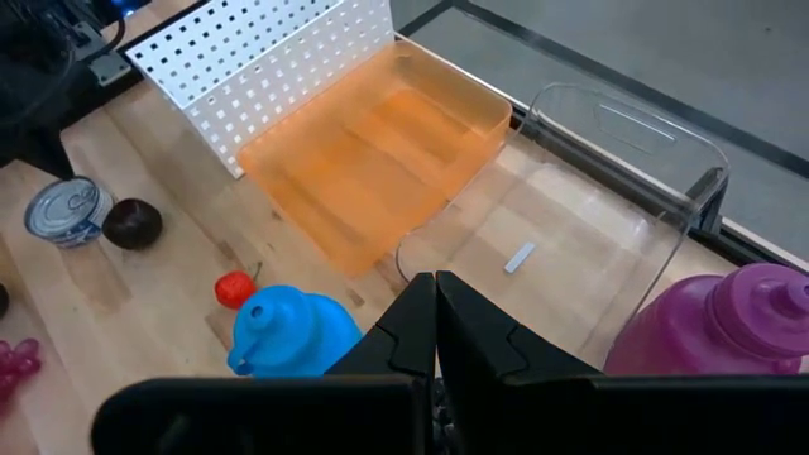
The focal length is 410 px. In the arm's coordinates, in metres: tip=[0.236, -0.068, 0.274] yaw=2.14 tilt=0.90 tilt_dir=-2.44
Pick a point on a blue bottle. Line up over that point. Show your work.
Blue bottle: pixel (290, 331)
Where the gripper would land: (468, 413)
Offset right in the image: about -0.088 m
Offset up in the image: about 0.023 m
Image right, in the arm's axes = (cos(yaw), sin(yaw)) = (cos(2.14), sin(2.14)) = (-0.539, 0.842)
Image up, in the arm's axes = (-sin(yaw), cos(yaw)) = (-0.842, -0.539)
Move = offset right * image right + offset up * image up = -0.088 * (-0.539, 0.842) + 0.023 * (-0.842, -0.539) = (0.028, -0.086) m
New position = tip + move = (0.236, -0.068) + (0.028, -0.086) = (0.264, -0.154) m
Length of the move = sqrt(0.028^2 + (-0.086)^2) = 0.090 m
Already lined up (within 0.02 m)? 0.090 >= 0.02, so no
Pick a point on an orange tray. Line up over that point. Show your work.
Orange tray: pixel (379, 145)
Where the gripper would land: (468, 413)
Offset right in the image: about -0.086 m
Offset up in the image: about 0.305 m
Image right, in the arm's axes = (cos(yaw), sin(yaw)) = (cos(2.14), sin(2.14)) = (-0.539, 0.842)
Image up, in the arm's axes = (-sin(yaw), cos(yaw)) = (-0.842, -0.539)
Move = offset right * image right + offset up * image up = -0.086 * (-0.539, 0.842) + 0.305 * (-0.842, -0.539) = (-0.210, -0.237) m
New position = tip + move = (0.236, -0.068) + (-0.210, -0.237) = (0.026, -0.305) m
Length of the move = sqrt((-0.210)^2 + (-0.237)^2) = 0.317 m
Already lined up (within 0.02 m)? 0.317 >= 0.02, so no
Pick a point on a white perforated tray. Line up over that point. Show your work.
White perforated tray: pixel (253, 62)
Where the gripper would land: (468, 413)
Offset right in the image: about -0.194 m
Offset up in the image: about 0.326 m
Image right, in the arm's axes = (cos(yaw), sin(yaw)) = (cos(2.14), sin(2.14)) = (-0.539, 0.842)
Image up, in the arm's axes = (-sin(yaw), cos(yaw)) = (-0.842, -0.539)
Move = offset right * image right + offset up * image up = -0.194 * (-0.539, 0.842) + 0.326 * (-0.842, -0.539) = (-0.170, -0.339) m
New position = tip + move = (0.236, -0.068) + (-0.170, -0.339) = (0.066, -0.407) m
Length of the move = sqrt((-0.170)^2 + (-0.339)^2) = 0.379 m
Already lined up (within 0.02 m)? 0.379 >= 0.02, so no
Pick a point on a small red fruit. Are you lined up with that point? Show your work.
Small red fruit: pixel (234, 291)
Where the gripper would land: (468, 413)
Offset right in the image: about -0.217 m
Offset up in the image: about 0.108 m
Image right, in the arm's axes = (cos(yaw), sin(yaw)) = (cos(2.14), sin(2.14)) = (-0.539, 0.842)
Image up, in the arm's axes = (-sin(yaw), cos(yaw)) = (-0.842, -0.539)
Move = offset right * image right + offset up * image up = -0.217 * (-0.539, 0.842) + 0.108 * (-0.842, -0.539) = (0.026, -0.241) m
New position = tip + move = (0.236, -0.068) + (0.026, -0.241) = (0.262, -0.309) m
Length of the move = sqrt(0.026^2 + (-0.241)^2) = 0.242 m
Lined up (within 0.02 m)? 0.242 >= 0.02, so no
